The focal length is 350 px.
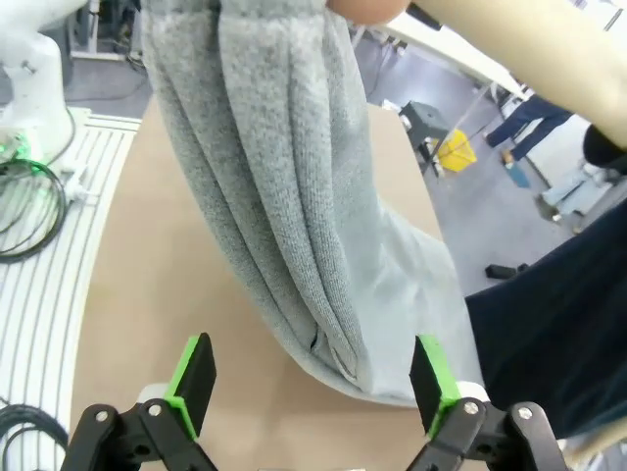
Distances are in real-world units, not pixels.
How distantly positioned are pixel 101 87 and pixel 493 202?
291.0 cm

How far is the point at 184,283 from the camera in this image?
0.438m

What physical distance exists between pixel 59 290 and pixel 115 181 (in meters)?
0.254

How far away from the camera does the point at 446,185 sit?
235.7cm

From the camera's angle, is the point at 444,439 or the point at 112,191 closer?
the point at 444,439

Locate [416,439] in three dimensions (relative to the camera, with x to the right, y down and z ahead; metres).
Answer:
(0.143, 0.271, 0.431)

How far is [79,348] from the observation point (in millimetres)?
342

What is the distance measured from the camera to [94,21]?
1.876 m

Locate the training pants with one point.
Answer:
(284, 196)

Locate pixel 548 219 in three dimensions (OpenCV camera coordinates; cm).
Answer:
(216.0, -23.1, 278.7)

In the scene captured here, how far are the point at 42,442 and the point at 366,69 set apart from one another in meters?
3.257

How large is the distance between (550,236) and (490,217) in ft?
2.674

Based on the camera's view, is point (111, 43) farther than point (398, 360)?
Yes

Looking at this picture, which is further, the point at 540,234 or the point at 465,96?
the point at 465,96

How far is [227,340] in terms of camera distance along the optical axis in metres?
0.419

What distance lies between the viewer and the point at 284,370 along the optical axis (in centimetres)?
42.6

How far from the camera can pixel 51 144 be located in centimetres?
57.4

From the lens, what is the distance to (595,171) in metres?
2.360
